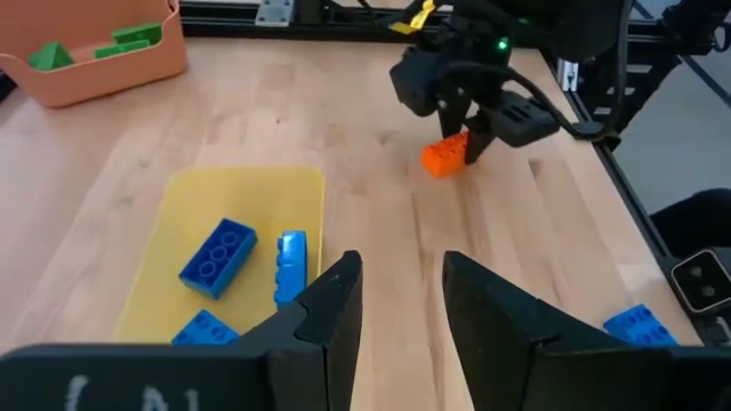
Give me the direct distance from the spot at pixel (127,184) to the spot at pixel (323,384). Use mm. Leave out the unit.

402

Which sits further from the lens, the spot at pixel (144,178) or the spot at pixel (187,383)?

spot at pixel (144,178)

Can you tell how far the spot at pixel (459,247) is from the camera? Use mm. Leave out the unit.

350

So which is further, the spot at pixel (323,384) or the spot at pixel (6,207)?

spot at pixel (6,207)

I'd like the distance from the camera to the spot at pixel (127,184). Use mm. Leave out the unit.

377

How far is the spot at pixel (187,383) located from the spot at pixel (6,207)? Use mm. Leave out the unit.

456

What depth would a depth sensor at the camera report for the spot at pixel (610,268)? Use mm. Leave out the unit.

344

